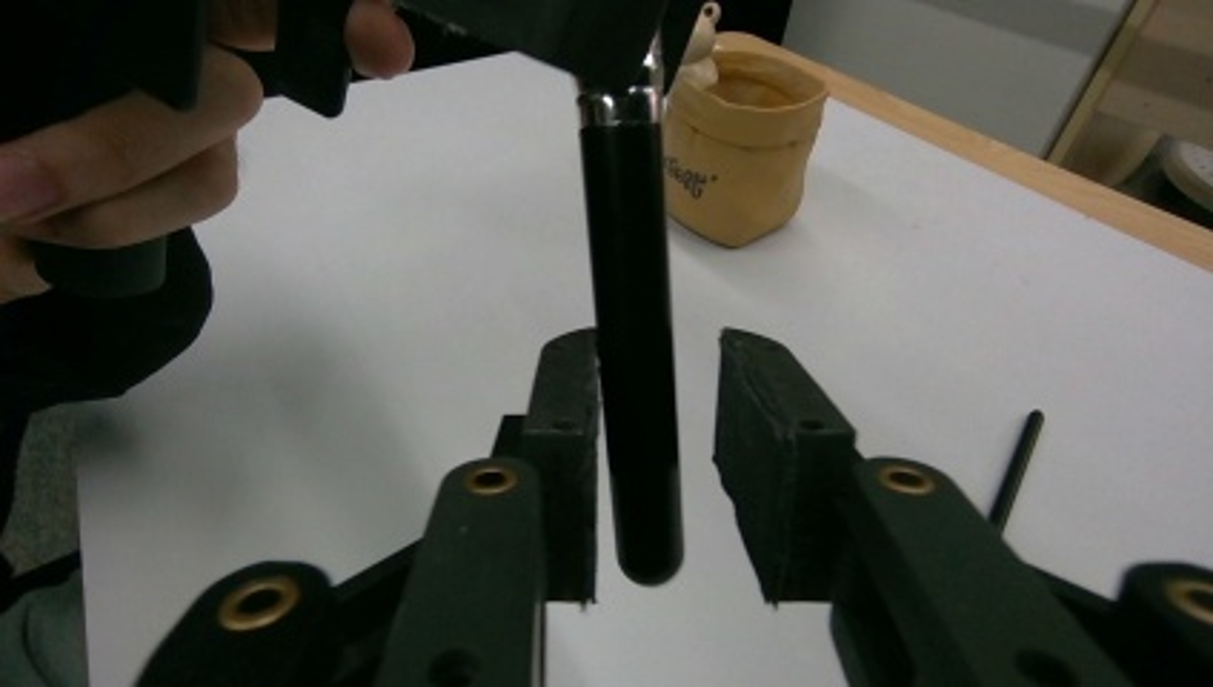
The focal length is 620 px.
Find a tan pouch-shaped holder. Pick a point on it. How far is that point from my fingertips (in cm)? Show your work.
Where the fingertips would meet: at (654, 379), depth ≈ 11.2 cm
Tan pouch-shaped holder: at (742, 121), depth ≈ 28.3 cm
Forward = object depth − fingertip depth = 28.3 − 11.2 = 17.1 cm
Right of the fingertips ≈ 5.4 cm
Down from the fingertips ≈ -10.7 cm
Straight-line distance = √(forward² + right² + down²) = √(17.1² + 5.4² + (-10.7)²) = 20.9 cm
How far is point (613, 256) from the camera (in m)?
0.084
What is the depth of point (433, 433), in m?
0.240
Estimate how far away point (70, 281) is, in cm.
15.0
